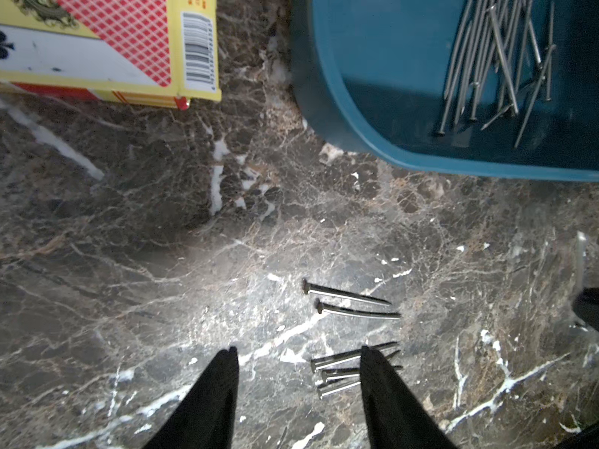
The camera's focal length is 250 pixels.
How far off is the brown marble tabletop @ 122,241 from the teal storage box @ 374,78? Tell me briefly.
That's roughly 16.8 centimetres.

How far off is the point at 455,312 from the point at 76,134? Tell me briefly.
That's roughly 27.9 centimetres.

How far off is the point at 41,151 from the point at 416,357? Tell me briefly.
That's roughly 27.0 centimetres.

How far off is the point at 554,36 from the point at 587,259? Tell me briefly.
That's roughly 21.7 centimetres.

